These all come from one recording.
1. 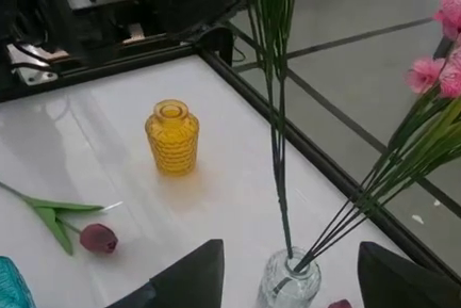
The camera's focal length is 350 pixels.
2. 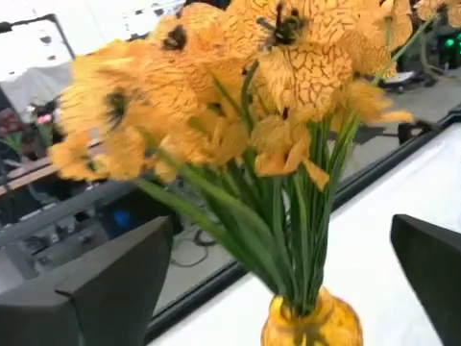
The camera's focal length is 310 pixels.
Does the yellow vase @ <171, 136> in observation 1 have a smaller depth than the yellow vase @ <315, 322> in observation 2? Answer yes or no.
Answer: No.
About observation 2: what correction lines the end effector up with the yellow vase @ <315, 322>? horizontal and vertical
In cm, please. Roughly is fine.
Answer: Right 3 centimeters / down 11 centimeters.
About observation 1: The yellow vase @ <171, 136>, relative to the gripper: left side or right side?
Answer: Left.
